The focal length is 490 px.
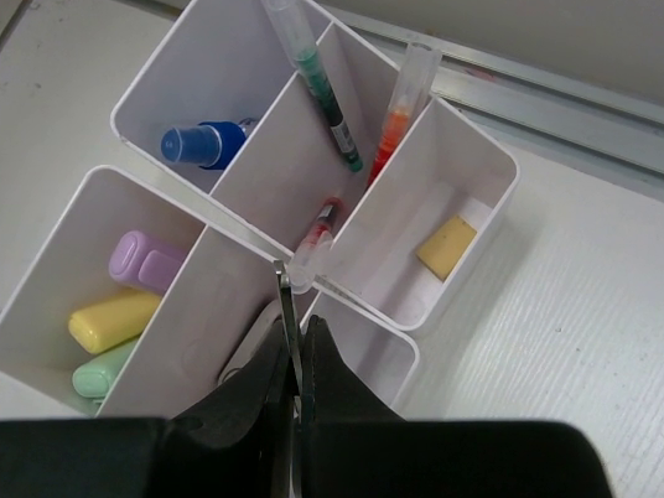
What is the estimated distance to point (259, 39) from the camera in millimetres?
242

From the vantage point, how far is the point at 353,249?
0.795 feet

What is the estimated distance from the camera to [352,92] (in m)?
0.252

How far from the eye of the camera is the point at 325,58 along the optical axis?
216 mm

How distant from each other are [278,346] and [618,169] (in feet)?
0.860

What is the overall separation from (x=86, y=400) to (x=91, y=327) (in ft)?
0.103

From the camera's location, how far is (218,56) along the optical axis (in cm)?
22.8

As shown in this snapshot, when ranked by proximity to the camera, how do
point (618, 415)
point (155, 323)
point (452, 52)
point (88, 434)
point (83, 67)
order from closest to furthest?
point (88, 434) → point (155, 323) → point (618, 415) → point (452, 52) → point (83, 67)

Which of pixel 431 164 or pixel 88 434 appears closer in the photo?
pixel 88 434

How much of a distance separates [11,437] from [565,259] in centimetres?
28.7

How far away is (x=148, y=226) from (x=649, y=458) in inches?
10.55

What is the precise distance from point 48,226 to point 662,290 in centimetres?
40.7

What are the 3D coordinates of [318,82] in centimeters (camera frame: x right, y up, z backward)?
(-0.6, 7.2, -21.4)

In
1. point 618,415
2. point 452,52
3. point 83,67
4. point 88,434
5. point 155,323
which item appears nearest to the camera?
point 88,434

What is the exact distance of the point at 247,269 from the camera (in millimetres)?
241

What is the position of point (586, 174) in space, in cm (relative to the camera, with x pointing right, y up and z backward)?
(15.1, 4.4, -29.4)

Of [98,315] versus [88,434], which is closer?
[88,434]

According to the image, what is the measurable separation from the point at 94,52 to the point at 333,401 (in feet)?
1.363

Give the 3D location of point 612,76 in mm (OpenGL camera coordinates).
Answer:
(176, 108, -312)

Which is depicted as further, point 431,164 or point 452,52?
point 452,52

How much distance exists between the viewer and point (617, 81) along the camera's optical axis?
0.313 m

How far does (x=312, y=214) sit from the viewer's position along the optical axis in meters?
0.300

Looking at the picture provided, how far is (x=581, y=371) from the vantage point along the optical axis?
0.849ft
